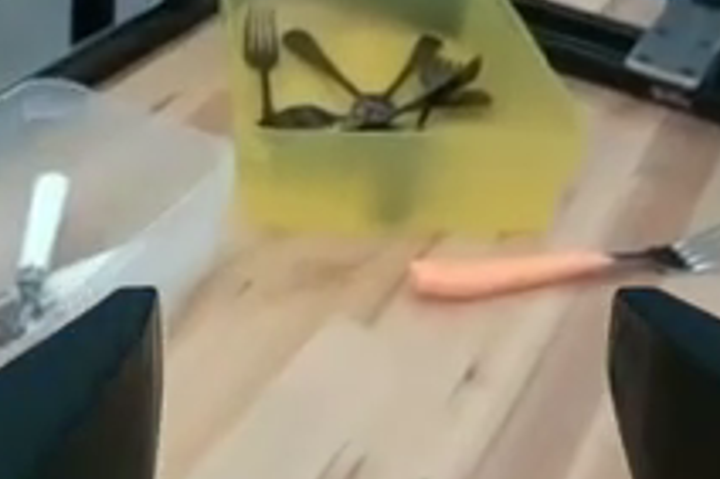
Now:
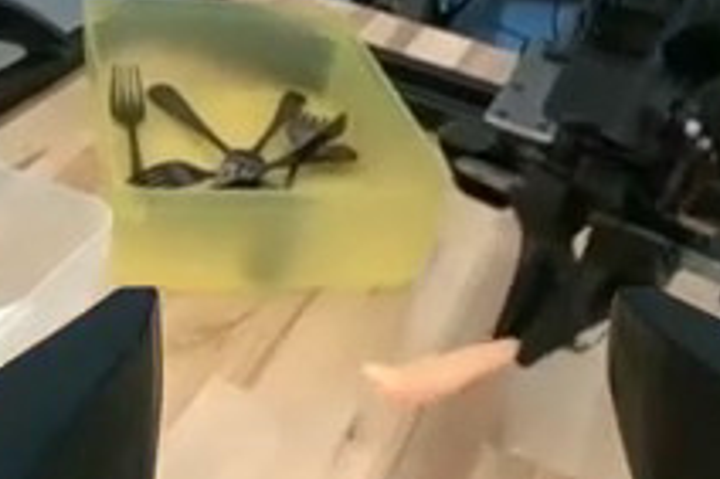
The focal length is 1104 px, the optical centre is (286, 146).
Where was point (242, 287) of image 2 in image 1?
[366, 229]
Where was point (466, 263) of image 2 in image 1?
[602, 208]
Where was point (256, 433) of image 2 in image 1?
[372, 372]
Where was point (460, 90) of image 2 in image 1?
[602, 34]
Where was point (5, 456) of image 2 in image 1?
on the gripper
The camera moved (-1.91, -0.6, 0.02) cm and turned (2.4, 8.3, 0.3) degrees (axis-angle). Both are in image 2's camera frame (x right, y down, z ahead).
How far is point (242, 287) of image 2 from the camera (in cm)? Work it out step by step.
In image 1: (366, 229)
Lens distortion: small
With the camera's turn undone = (366, 229) rotated by (-2.4, -8.3, -0.3) degrees = (206, 276)
Shift in x = 206 - 242 = -36 px
Pixels from centre = 206 - 286 = -80 px
Depth = (focal length · move right - pixels from centre · move ahead) / shift = (1104 · (-1.91) - (-80) · 0.02) / (-36) = (-2108.64 - (-1.6)) / (-36) = -2107.04 / (-36) = 58.5 cm
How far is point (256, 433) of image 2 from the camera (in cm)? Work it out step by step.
In image 1: (372, 372)
Lens distortion: small
With the camera's turn undone = (372, 372) rotated by (-2.4, -8.3, -0.3) degrees = (213, 420)
Shift in x = 213 - 256 = -43 px
Pixels from centre = 213 - 286 = -73 px
Depth = (focal length · move right - pixels from centre · move ahead) / shift = (1104 · (-1.91) - (-73) · 0.02) / (-43) = (-2108.64 - (-1.46)) / (-43) = -2107.18 / (-43) = 49.0 cm
